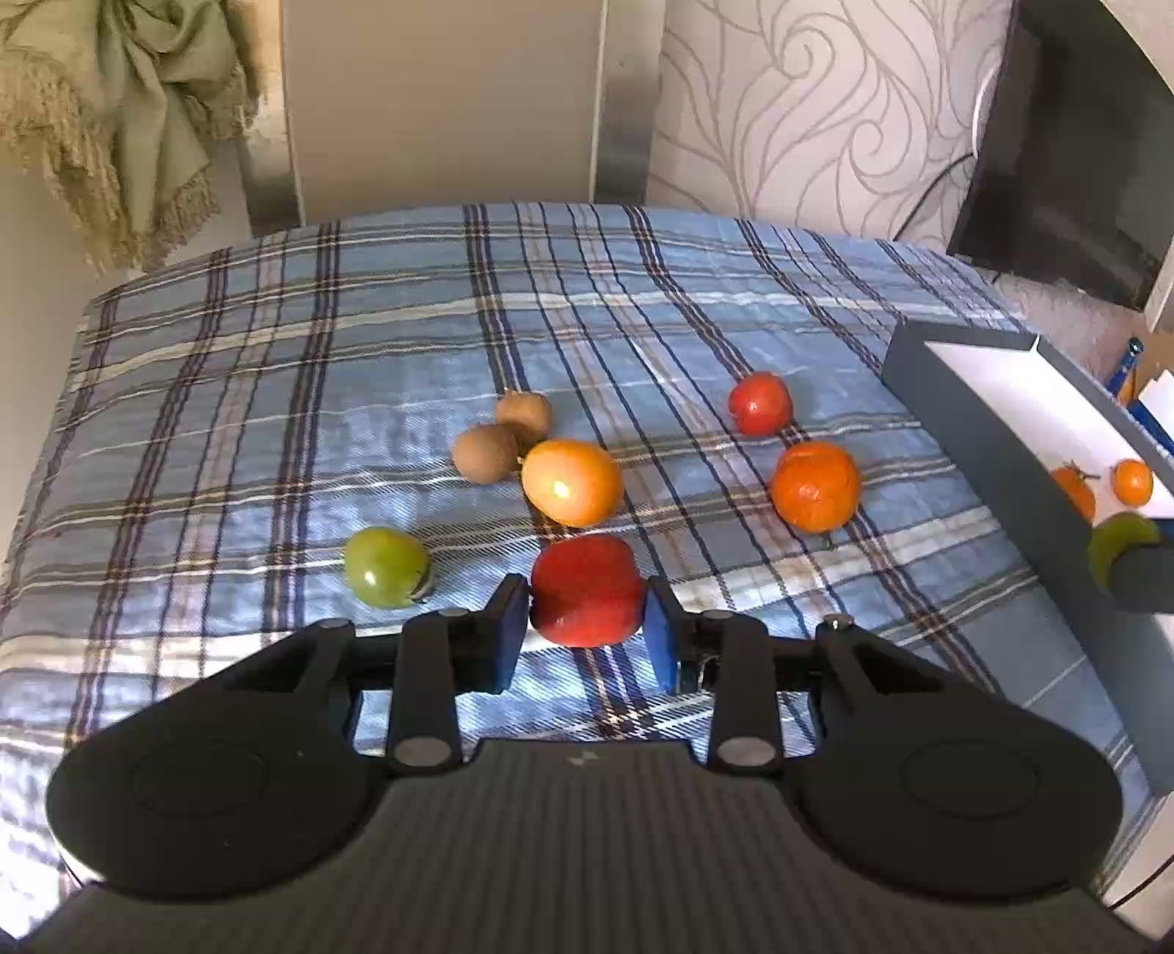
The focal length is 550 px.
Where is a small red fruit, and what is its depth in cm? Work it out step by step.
Pixel: (760, 402)
Endpoints: (757, 372), (764, 438)
Size in pixels = √((764 − 757)² + (438 − 372)²) = 66 px
Physical size ≈ 3.1 cm
Distance from the camera = focal length × physical size / size in pixels = 550 × 3.1 / 66 = 25.8 cm
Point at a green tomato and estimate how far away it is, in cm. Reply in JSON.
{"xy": [387, 567], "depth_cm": 16.4}
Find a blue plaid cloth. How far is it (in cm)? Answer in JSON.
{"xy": [294, 412], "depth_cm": 24.5}
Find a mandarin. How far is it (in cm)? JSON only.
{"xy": [815, 485], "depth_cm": 19.9}
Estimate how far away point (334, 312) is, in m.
0.32
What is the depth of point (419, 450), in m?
0.23
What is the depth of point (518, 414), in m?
0.23
